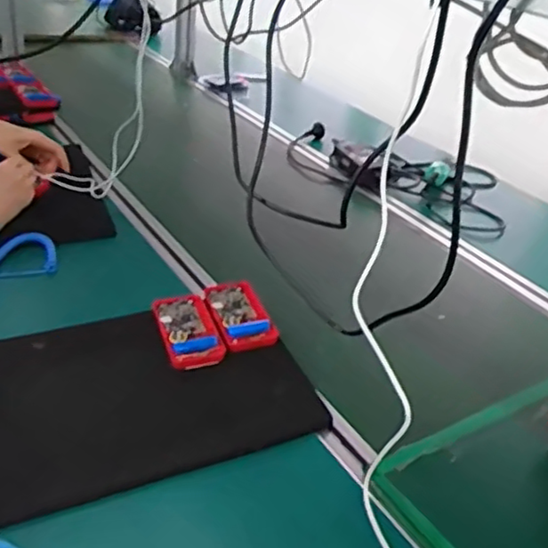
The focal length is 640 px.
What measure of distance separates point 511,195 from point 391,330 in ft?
2.198

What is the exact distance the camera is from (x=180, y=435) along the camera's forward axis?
2.153 ft

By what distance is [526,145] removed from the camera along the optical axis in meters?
2.236

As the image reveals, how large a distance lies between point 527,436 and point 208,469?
33.3 centimetres

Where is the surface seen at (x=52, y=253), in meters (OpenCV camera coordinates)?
(-0.303, -0.027, 0.868)

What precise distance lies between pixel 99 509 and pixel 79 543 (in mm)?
32

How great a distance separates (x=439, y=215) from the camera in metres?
1.192

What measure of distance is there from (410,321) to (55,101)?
87.7 centimetres

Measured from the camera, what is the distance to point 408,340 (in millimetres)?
1021

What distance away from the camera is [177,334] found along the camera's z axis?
0.742 metres

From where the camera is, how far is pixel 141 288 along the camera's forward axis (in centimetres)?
93.4

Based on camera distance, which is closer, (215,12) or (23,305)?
(23,305)

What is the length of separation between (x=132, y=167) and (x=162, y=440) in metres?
1.332

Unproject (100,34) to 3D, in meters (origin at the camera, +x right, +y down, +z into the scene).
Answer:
(-0.574, -0.795, 2.101)

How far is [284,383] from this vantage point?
0.704 metres

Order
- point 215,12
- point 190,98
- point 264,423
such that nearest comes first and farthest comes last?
point 264,423 → point 215,12 → point 190,98

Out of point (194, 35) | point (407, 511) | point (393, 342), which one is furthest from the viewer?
point (194, 35)

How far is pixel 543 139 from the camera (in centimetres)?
221.4

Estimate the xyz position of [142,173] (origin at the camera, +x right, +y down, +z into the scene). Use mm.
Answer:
(-386, -294, 1869)

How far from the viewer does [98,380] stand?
787 millimetres

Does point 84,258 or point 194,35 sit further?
point 194,35

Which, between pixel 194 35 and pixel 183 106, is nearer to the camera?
pixel 194 35

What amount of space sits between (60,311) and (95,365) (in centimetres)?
13.4
